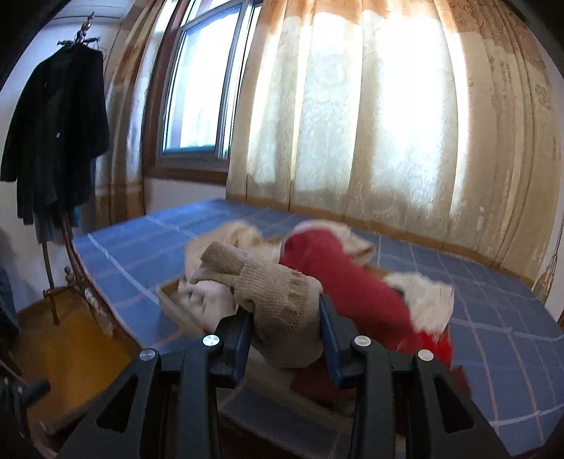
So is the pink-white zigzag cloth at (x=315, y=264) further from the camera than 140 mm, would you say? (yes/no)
The camera can't see the pink-white zigzag cloth from here.
dist the spot at (x=381, y=226) to the spot at (x=407, y=245)?
The straight-line distance between the spot at (x=381, y=226) and the spot at (x=407, y=245) is 96 mm.
Camera-to-blue checked cloth at (x=147, y=248) range?
The blue checked cloth at (x=147, y=248) sits 353 mm from the camera.
